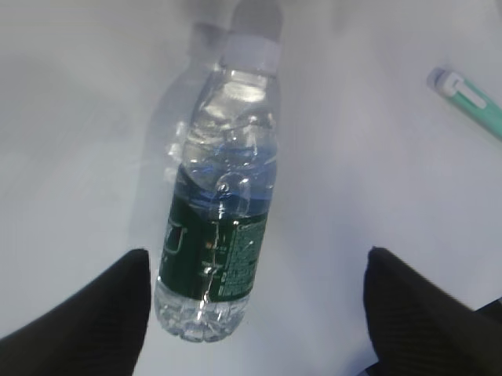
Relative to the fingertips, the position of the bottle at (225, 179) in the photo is higher.
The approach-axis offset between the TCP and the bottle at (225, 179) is 9.6 cm.
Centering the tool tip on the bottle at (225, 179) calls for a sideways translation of 1.7 cm left.
